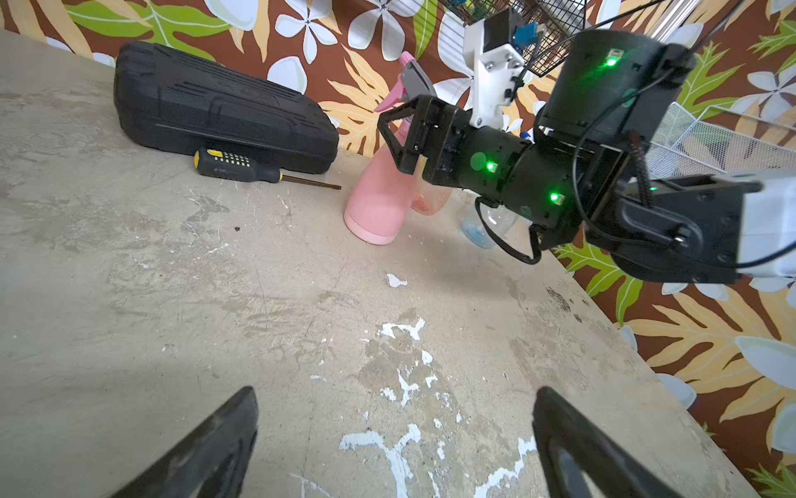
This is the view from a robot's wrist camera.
From the hand's current position, the grey-and-pink spray nozzle @ (413, 85) is to the right.
The forward offset of the grey-and-pink spray nozzle @ (413, 85) from the gripper's fingertips along the approach axis is 27.3 cm.
To aim directly at the grey-and-pink spray nozzle @ (413, 85), the end effector must shift, in its own camera frame, up.
